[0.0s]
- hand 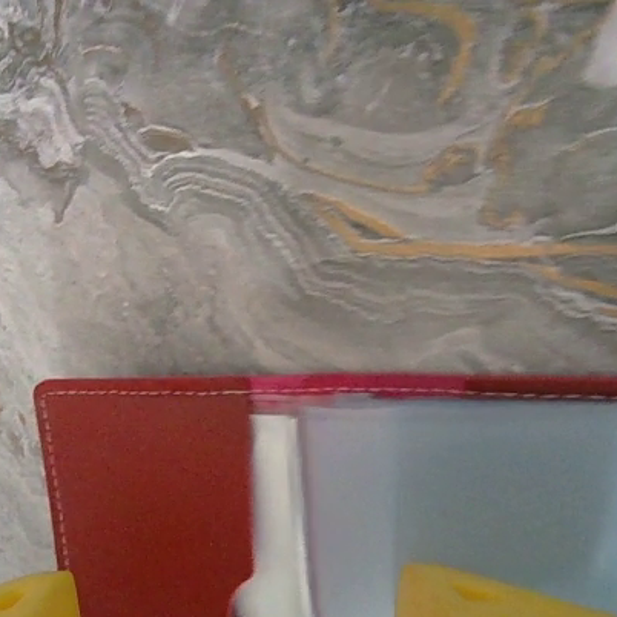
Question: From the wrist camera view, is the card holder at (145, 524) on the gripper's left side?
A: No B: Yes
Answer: B

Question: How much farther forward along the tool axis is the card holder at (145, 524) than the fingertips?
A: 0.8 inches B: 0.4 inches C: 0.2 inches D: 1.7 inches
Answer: D

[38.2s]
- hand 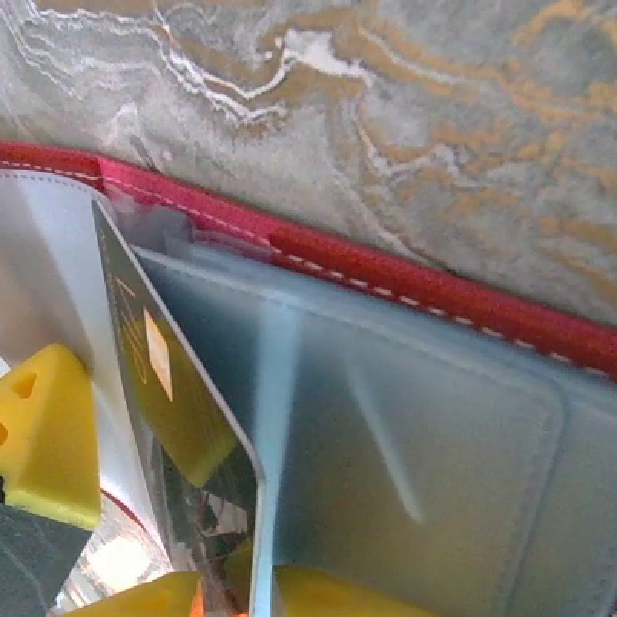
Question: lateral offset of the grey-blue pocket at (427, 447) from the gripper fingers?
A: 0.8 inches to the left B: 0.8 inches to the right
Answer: B

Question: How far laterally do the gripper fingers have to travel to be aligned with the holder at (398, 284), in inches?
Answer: 0.6 inches to the right

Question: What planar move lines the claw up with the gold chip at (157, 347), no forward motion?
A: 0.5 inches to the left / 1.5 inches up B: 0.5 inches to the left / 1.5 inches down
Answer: A

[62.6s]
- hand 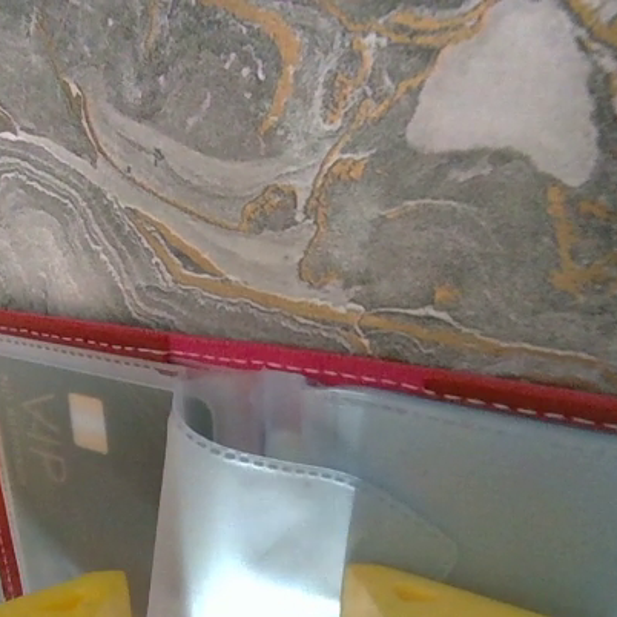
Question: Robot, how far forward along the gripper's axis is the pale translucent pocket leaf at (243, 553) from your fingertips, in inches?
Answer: 0.4 inches

